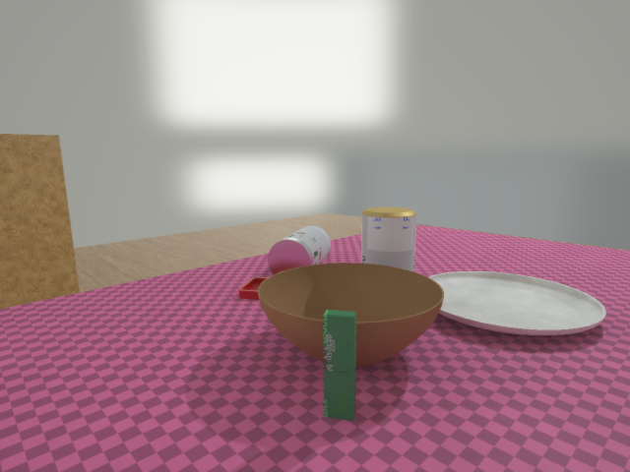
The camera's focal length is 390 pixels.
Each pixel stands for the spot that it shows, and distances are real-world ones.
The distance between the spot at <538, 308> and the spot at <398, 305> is 0.189 meters.
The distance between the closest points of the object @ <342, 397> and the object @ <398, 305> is 0.012 meters.
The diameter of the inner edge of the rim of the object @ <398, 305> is 0.169 meters.
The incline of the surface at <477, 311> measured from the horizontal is 0 degrees.
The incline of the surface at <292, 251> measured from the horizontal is 90 degrees.
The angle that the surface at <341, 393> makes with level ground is 90 degrees.
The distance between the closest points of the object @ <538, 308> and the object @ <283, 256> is 0.155 meters.
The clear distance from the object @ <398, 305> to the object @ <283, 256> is 0.120 meters.
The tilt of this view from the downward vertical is 79 degrees.
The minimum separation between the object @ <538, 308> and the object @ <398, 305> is 0.047 meters.
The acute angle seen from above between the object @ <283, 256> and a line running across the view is 74 degrees.
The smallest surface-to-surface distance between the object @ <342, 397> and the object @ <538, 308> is 0.181 meters.
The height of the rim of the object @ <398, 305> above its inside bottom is 0.059 meters.
